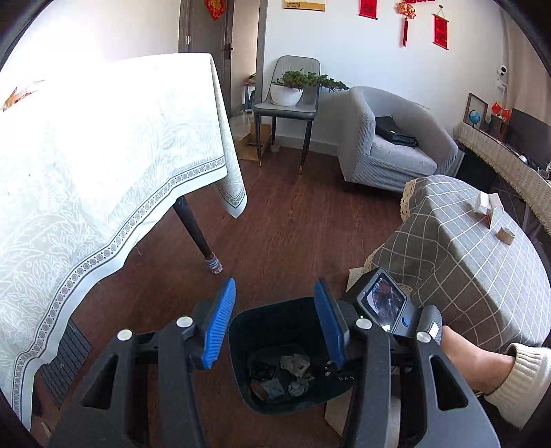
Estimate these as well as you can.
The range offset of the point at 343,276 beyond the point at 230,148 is 33 cm.
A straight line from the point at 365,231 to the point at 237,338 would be 85 cm long.
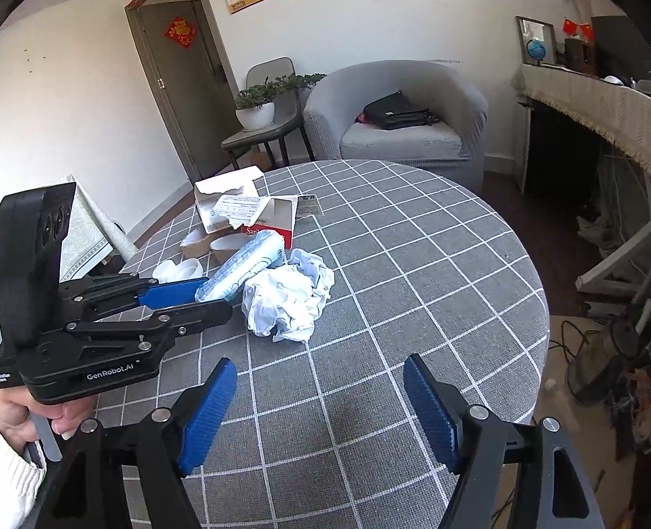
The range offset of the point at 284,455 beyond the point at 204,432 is 5 cm.
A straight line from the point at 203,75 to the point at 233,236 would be 282 cm long.
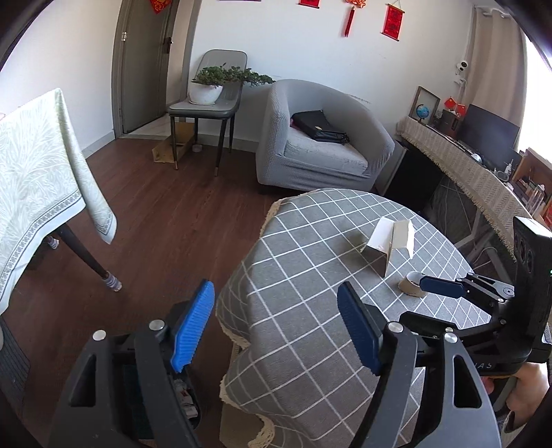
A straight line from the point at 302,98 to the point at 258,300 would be 140 cm long.
